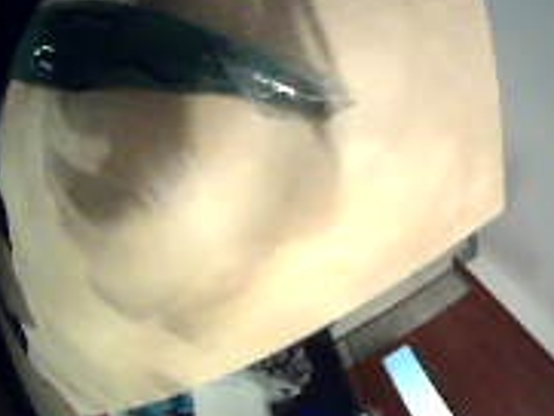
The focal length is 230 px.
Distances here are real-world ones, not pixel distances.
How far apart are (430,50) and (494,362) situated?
1.43 meters

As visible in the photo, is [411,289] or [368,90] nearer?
[368,90]

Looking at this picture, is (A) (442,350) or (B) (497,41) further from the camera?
(A) (442,350)

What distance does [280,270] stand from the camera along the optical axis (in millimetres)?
131

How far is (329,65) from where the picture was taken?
8.2 cm

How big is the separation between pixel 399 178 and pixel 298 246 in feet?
0.21

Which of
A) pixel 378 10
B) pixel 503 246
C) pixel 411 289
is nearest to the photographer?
pixel 378 10

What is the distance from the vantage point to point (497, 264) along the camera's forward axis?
856mm

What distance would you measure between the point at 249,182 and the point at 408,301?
159.0cm

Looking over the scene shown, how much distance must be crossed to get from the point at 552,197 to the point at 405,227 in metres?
0.74

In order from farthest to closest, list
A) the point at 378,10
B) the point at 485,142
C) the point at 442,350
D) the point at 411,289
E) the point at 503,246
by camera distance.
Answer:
the point at 411,289, the point at 442,350, the point at 503,246, the point at 485,142, the point at 378,10

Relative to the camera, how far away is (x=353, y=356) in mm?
1312

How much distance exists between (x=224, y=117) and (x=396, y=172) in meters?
0.08

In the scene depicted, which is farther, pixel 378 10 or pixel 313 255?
pixel 313 255

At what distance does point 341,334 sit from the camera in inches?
56.93

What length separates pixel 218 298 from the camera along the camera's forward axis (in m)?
0.14

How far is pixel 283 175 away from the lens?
0.343ft

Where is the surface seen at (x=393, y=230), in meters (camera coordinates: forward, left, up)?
(0.121, -0.065, -0.014)

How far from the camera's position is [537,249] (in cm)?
48.0

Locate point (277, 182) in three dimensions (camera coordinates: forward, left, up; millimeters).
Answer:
(106, 0, 11)

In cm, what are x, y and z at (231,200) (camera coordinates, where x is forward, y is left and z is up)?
(11.0, 2.1, 0.3)

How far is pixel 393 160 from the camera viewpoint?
100 mm
